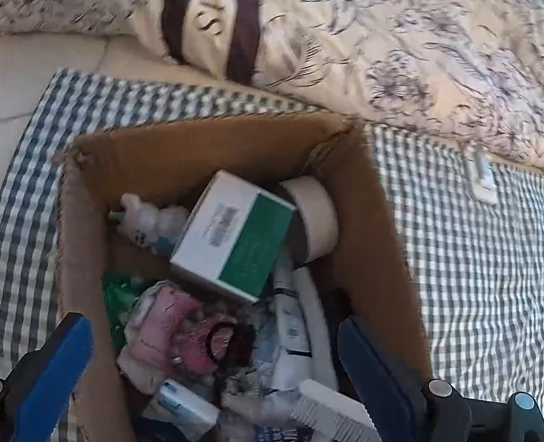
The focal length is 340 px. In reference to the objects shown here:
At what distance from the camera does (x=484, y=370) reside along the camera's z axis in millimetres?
382

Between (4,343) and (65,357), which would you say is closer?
(65,357)

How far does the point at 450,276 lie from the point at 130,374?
0.398m

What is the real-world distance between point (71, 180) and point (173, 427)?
0.207m

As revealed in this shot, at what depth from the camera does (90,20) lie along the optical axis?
1.088 feet

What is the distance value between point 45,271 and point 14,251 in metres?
0.042

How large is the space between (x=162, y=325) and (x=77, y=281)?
0.090 metres

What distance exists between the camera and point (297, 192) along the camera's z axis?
294mm

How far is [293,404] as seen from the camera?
22.6 cm

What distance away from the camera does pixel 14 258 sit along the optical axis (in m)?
0.271

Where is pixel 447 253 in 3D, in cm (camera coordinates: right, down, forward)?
(24.3, 4.2, 42.3)

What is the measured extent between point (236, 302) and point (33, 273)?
206 millimetres

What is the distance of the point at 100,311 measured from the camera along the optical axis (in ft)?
0.767

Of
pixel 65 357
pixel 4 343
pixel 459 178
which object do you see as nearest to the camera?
pixel 65 357

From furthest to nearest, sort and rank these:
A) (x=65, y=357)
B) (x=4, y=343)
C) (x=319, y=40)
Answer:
(x=319, y=40)
(x=4, y=343)
(x=65, y=357)

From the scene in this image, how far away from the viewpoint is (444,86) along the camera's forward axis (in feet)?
1.385

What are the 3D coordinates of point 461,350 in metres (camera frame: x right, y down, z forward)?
(0.260, 0.167, 0.381)

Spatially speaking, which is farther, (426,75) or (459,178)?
(459,178)

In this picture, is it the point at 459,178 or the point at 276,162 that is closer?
the point at 276,162

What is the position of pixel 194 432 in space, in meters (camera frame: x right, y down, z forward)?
(-0.056, 0.170, 0.231)

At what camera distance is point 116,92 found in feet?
1.192

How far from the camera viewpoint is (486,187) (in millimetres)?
471

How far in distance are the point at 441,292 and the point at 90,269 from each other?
0.400 meters
